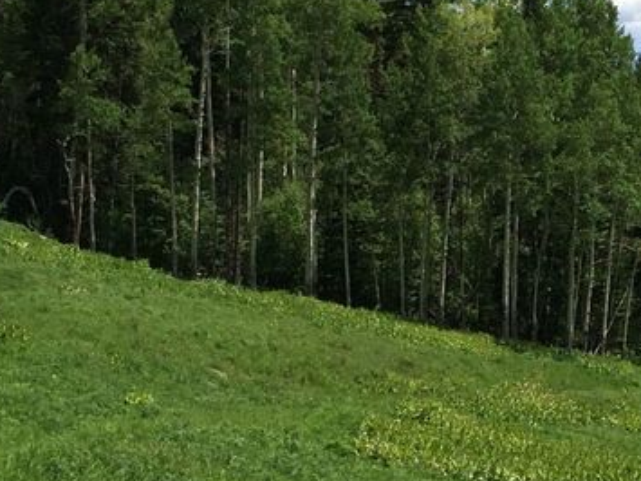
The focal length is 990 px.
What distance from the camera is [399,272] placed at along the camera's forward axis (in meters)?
64.4

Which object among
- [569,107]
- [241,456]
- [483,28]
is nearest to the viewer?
[241,456]

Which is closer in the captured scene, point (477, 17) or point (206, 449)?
point (206, 449)

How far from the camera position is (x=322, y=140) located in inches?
2510

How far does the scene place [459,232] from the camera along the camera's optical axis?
219 ft

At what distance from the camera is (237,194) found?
2259 inches

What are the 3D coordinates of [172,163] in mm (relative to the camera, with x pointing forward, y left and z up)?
(57197, 8129, 4203)

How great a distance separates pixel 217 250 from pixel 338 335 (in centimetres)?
2593

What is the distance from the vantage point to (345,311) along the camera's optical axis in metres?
47.3

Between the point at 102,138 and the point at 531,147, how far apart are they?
26.8m

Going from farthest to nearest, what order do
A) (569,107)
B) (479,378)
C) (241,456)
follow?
1. (569,107)
2. (479,378)
3. (241,456)

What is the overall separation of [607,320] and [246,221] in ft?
76.6

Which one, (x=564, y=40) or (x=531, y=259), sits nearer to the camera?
(x=564, y=40)

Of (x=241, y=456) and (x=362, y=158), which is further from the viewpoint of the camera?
(x=362, y=158)

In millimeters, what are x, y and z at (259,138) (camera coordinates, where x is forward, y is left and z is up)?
(55714, 3258, 5530)

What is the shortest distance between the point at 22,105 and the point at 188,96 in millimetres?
24421

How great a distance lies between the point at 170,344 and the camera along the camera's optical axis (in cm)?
3114

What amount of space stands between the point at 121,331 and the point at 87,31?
31.2m

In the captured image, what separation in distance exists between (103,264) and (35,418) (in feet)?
74.6

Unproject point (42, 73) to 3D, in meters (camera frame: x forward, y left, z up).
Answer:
(61.51, 16.12, 9.68)

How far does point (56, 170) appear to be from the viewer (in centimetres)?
7372

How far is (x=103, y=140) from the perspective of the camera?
6388cm

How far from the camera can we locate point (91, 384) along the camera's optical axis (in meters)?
26.1
